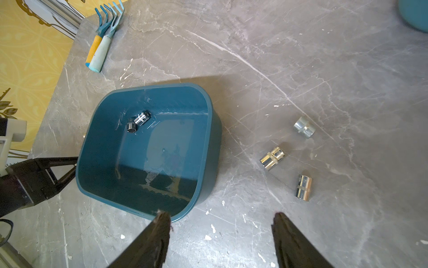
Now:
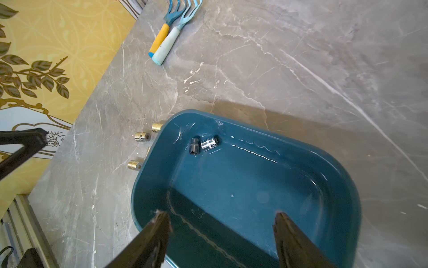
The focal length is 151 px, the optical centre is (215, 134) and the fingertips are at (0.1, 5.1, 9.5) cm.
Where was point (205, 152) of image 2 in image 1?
[141, 126]
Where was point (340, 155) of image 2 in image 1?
[229, 92]
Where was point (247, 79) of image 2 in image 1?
[165, 60]
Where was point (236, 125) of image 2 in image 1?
[151, 88]
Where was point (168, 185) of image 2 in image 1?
[116, 163]
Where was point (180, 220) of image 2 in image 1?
[132, 185]
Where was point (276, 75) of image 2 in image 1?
[185, 50]
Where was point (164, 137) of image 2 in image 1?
[98, 121]
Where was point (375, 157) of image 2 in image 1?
[249, 85]
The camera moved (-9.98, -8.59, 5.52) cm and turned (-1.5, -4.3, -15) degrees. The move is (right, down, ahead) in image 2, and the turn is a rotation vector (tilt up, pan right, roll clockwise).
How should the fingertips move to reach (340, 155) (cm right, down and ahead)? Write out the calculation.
Match in image 1: (229, 92)
Lens distortion: small
Corrected for the turn = (229, 92) rotated by (1.5, 4.3, 15) degrees = (252, 94)
Parallax in x = 252 - 340 = -88 px
Pixels from centre = 252 - 215 = 37 px
Depth = (focal length * move right - pixels from centre * move ahead) / parallax = (151 * (-9.98) - 37 * 5.52) / (-88) = (-1506.98 - 204.24) / (-88) = -1711.22 / (-88) = 19.4 cm
Right of the camera: about 16.0 cm
Down from the camera: about 2.5 cm
From the fingertips = (right, down, depth) - fingertips = (16.0, 2.5, 19.4) - (0.1, 5.1, 9.5) = (15.9, -2.6, 9.9) cm
Between the fingers? no
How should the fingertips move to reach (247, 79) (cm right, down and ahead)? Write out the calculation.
Match in image 1: (165, 60)
Lens distortion: small
Corrected for the turn = (165, 60) rotated by (1.5, 4.3, 15) degrees = (198, 47)
Parallax in x = 198 - 247 = -49 px
Pixels from centre = 198 - 215 = -17 px
Depth = (focal length * move right - pixels from centre * move ahead) / parallax = (151 * (-9.98) - (-17) * 5.52) / (-49) = (-1506.98 - (-93.84)) / (-49) = -1413.14 / (-49) = 28.8 cm
Right of the camera: about 6.0 cm
Down from the camera: about -9.8 cm
From the fingertips = (right, down, depth) - fingertips = (6.0, -9.8, 28.8) - (0.1, 5.1, 9.5) = (5.9, -14.9, 19.3) cm
Between the fingers? no
